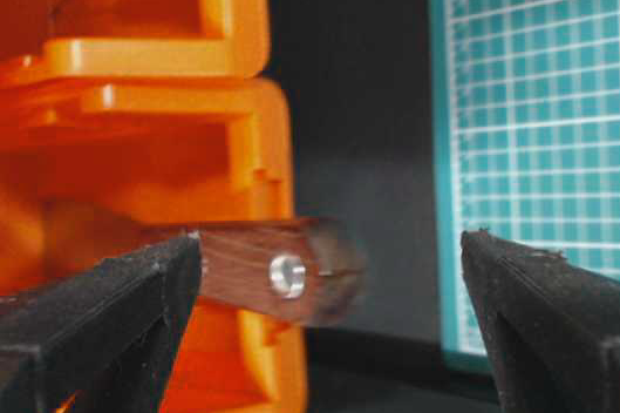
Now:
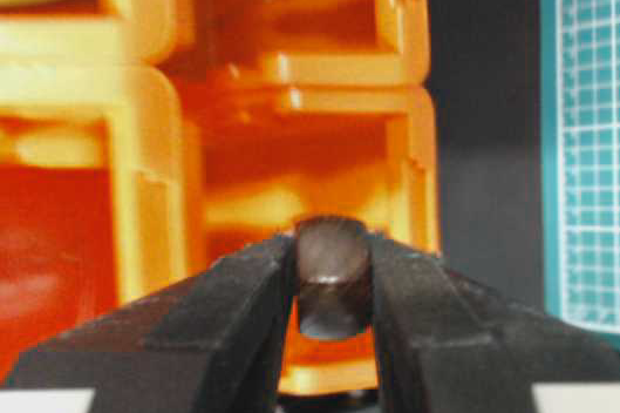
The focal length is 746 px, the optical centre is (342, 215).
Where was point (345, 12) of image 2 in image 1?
out of view
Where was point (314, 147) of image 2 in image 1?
[160, 155]
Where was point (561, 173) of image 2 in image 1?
[456, 180]
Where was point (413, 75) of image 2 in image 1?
[246, 64]
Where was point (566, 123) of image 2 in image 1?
[459, 126]
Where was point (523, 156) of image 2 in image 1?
[415, 163]
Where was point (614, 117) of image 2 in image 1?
[509, 118]
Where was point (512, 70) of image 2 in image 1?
[402, 67]
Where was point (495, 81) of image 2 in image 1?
[383, 79]
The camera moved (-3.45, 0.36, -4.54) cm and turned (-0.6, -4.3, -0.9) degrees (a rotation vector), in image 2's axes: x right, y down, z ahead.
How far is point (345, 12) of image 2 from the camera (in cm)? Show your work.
In image 1: out of view, so can't triangulate
Depth by eye ≈ 30.4 cm
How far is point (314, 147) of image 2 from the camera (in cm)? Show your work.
In image 1: (160, 155)
Lens distortion: small
Corrected for the turn = (160, 155) rotated by (0.6, 4.3, 0.9) degrees = (219, 146)
Parallax in x = 219 - 314 = -95 px
Pixels from centre = 219 - 342 = -123 px
Depth = (focal length × move right - pixels from centre × move ahead) / parallax = (746 × (-3.45) - (-123) × (-4.54)) / (-95) = (-2573.7 - 558.42) / (-95) = -3132.12 / (-95) = 33.0 cm
